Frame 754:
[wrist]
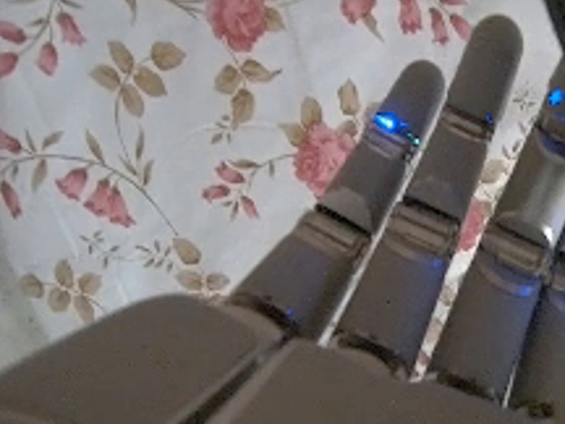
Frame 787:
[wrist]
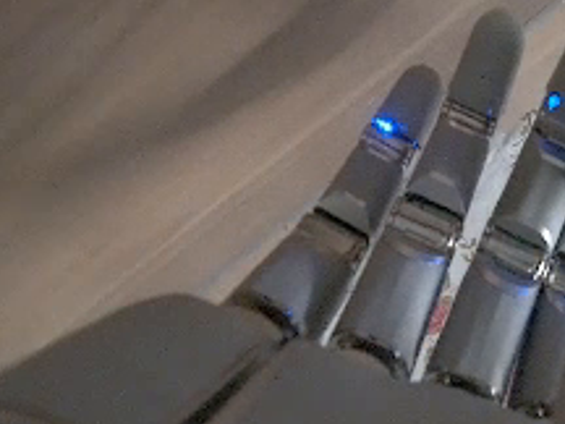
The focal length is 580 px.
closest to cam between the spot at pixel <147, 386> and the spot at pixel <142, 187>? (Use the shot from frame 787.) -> spot at pixel <147, 386>
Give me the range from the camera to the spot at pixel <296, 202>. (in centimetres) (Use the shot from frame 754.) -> 49.4
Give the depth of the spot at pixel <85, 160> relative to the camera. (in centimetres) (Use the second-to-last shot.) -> 53.8
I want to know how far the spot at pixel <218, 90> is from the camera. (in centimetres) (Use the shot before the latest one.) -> 49.1
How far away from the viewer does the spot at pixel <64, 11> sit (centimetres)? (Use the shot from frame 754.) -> 51.1
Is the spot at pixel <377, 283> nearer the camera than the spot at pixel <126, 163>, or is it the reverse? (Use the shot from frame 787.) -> spot at pixel <377, 283>
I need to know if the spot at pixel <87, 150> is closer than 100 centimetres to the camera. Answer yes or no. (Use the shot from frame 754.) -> Yes
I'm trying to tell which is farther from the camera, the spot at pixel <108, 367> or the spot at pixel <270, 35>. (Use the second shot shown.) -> spot at pixel <270, 35>
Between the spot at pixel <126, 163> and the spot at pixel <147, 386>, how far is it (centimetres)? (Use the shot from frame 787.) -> 11.9
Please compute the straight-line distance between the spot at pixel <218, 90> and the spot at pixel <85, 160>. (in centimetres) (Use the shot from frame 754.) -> 12.2
